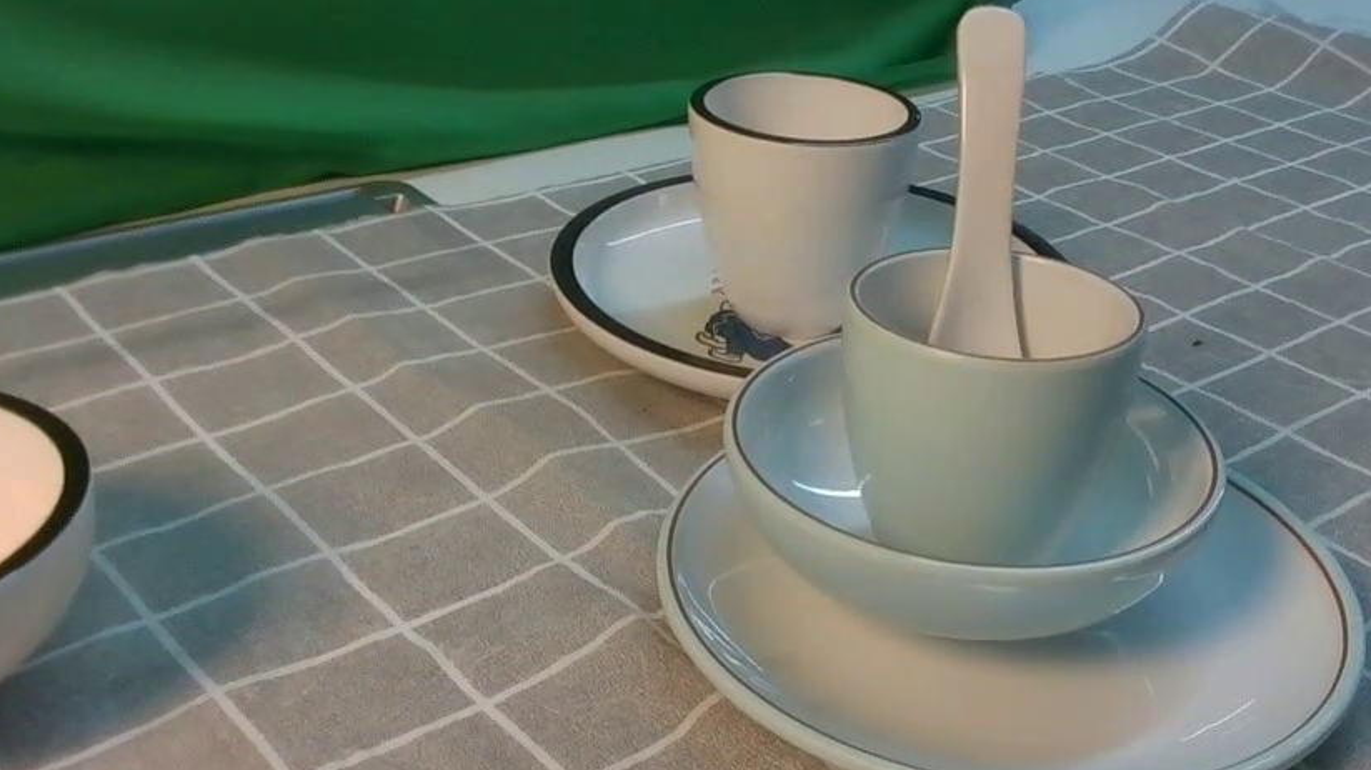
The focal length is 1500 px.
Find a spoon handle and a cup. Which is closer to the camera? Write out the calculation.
Spoon handle: at (975, 315), depth: about 39.4 cm
Cup: at (805, 140), depth: about 47.8 cm
Comparison: 39.4 < 47.8
Closer: spoon handle
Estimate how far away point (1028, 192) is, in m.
0.702
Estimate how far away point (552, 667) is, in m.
0.377
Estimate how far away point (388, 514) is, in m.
0.429
